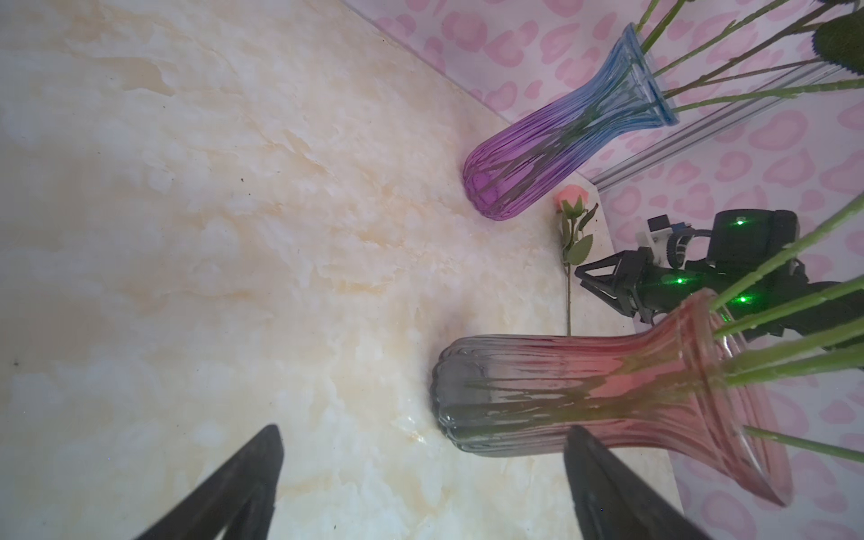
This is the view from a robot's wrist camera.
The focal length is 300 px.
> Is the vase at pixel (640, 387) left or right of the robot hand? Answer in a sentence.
With respect to the fingers, the vase at pixel (640, 387) is located on the right.
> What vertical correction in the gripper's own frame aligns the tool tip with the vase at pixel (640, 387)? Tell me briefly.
You'd move 1.8 inches down.
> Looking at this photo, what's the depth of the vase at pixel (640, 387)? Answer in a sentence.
Looking through the camera, the vase at pixel (640, 387) is about 6.8 inches away.
